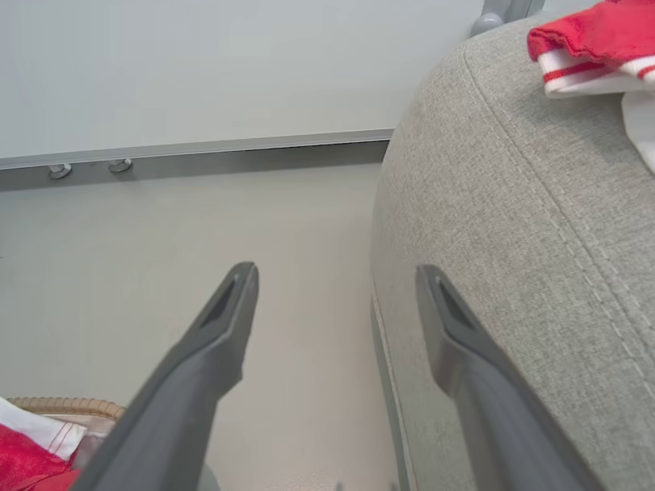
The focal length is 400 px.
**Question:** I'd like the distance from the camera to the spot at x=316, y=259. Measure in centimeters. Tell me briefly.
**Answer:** About 54.5 cm from the camera.

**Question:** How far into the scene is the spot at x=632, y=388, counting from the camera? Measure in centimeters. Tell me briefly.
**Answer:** It's roughly 11.6 cm from the lens.

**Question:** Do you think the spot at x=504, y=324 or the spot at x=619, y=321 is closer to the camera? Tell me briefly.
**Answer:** That would be the spot at x=619, y=321.

